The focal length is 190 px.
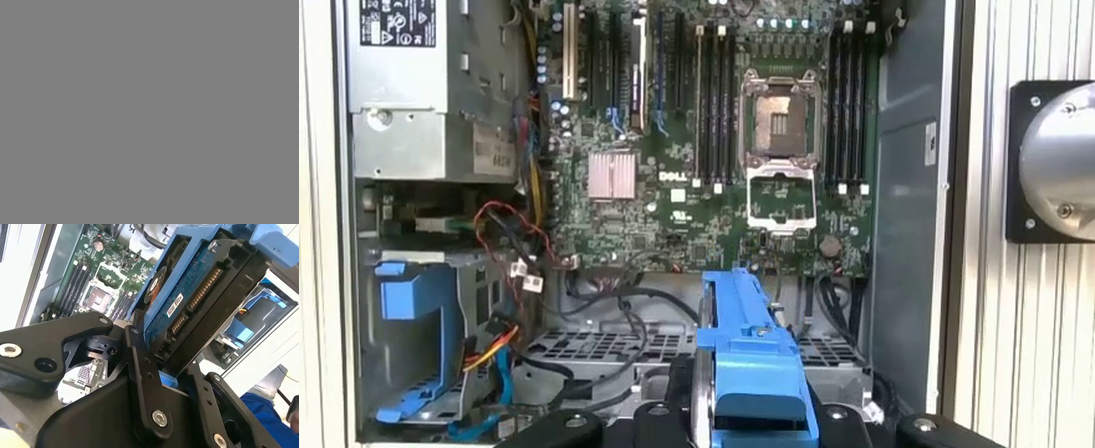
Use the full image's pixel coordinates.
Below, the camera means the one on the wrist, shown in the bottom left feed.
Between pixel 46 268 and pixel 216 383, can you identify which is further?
pixel 46 268

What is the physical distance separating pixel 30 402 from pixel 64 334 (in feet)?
0.103

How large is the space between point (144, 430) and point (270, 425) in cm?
119.2

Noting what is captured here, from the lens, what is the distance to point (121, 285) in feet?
1.474

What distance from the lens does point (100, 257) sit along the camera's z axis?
16.48 inches

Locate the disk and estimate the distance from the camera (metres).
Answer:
(197, 294), 0.098 metres

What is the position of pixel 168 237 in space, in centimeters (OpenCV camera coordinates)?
(3.5, -17.3, 32.6)

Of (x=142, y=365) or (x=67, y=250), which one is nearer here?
(x=142, y=365)

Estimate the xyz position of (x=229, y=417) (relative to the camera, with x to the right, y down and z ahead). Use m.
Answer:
(0.044, 0.045, 0.100)

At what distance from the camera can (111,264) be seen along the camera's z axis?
0.425 m

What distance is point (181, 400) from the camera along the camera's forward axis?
0.300ft

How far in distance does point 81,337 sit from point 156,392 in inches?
1.77

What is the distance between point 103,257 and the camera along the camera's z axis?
1.373ft

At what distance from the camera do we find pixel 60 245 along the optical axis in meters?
0.301

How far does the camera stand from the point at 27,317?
1.084 ft

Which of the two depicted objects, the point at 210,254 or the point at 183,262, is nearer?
the point at 210,254

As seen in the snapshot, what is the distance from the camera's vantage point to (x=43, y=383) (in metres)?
0.061

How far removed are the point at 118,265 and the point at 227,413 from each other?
40.1 cm
